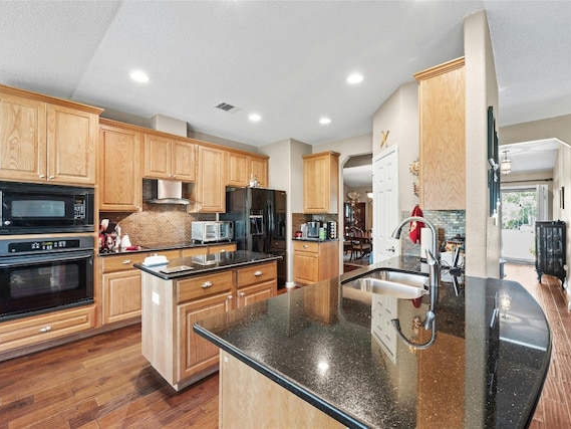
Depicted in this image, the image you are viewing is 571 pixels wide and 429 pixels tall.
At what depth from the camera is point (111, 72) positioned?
2.60m

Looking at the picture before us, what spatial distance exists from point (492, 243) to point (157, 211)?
394 centimetres

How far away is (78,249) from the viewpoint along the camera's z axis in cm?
272

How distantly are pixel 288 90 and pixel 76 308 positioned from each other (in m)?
3.17

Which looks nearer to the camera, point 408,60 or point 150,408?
point 150,408

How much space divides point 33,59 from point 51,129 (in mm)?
589

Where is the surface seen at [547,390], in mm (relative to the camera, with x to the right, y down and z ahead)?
(1961, 1314, 1994)

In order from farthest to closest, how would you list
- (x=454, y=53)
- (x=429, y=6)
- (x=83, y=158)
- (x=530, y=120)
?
(x=530, y=120) → (x=83, y=158) → (x=454, y=53) → (x=429, y=6)

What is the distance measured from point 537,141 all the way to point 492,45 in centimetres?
253

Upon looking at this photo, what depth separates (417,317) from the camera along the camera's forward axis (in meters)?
1.02

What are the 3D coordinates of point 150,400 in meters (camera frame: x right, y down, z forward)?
(-0.95, 1.30, 1.88)

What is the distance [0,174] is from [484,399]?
3.48 meters

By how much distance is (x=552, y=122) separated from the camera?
12.0ft

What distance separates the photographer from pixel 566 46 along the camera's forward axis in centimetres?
217

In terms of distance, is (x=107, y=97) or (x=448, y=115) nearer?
(x=448, y=115)

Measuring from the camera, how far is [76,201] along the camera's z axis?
2.75 m

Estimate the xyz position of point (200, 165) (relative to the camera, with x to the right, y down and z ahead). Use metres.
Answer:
(-1.30, -0.75, 4.10)

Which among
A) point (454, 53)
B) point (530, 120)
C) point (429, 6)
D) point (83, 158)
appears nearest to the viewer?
point (429, 6)

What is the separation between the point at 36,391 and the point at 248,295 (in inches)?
65.2

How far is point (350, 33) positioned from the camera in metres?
2.02

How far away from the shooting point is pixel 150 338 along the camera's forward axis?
2147 mm

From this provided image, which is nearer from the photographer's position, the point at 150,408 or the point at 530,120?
the point at 150,408

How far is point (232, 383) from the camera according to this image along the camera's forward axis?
3.34ft
